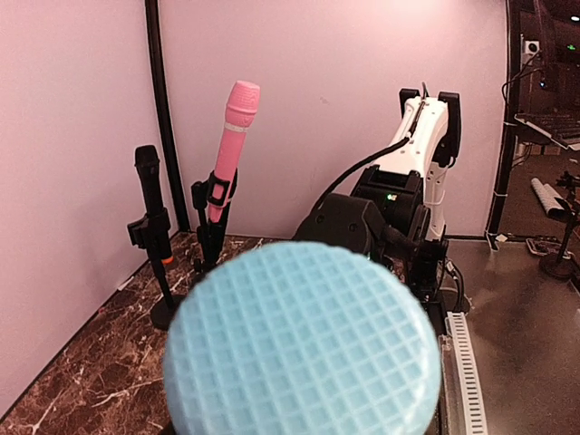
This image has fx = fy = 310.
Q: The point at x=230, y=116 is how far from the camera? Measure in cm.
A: about 41.5 centimeters
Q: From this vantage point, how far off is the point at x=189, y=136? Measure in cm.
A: about 94.2 centimeters
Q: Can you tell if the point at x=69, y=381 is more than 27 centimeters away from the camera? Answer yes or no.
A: yes
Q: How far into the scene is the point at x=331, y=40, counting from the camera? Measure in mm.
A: about 709 millimeters
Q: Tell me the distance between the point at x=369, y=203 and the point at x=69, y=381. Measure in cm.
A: about 63.8 centimeters
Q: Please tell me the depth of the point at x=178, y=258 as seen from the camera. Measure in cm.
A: about 86.1 centimeters
